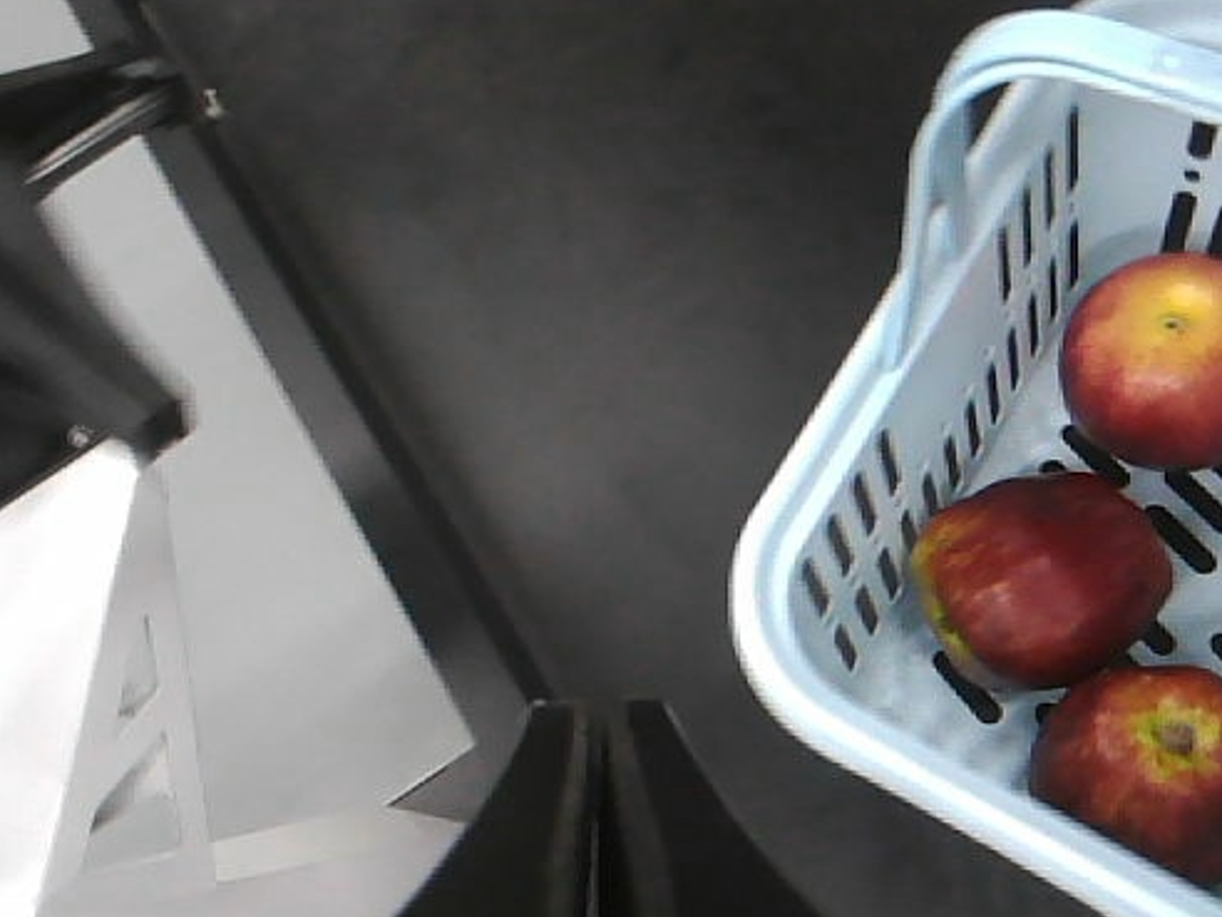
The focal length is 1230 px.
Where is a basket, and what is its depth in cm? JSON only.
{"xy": [1054, 200], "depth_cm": 41.6}
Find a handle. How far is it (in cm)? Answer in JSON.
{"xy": [1054, 45], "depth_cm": 26.8}
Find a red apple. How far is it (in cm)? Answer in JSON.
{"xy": [1153, 759], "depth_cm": 37.5}
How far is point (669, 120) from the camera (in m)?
0.63
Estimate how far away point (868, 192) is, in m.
0.58
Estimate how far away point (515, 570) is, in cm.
54.8
